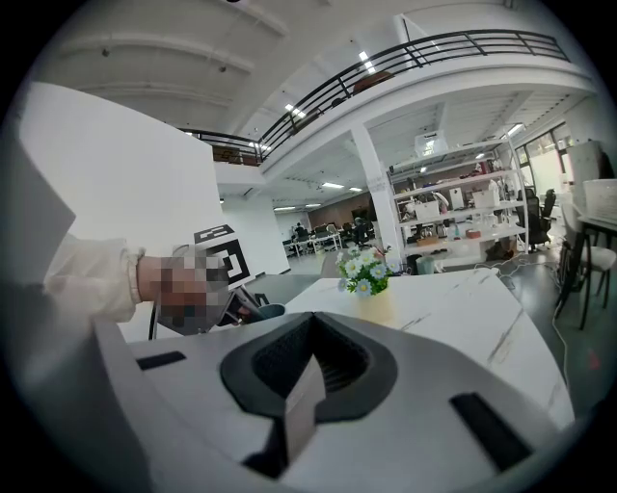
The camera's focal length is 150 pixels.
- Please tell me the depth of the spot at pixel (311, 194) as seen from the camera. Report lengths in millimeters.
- Approx. 5863 millimeters.
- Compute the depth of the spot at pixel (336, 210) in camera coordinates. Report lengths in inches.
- Approx. 246.2 inches.
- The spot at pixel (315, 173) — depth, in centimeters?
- Approx. 415.3 centimeters.
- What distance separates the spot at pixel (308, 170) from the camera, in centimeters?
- Approx. 382.5 centimeters.
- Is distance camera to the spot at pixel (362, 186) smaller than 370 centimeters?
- No.
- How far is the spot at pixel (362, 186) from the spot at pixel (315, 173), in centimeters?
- Approx. 236.0 centimeters.
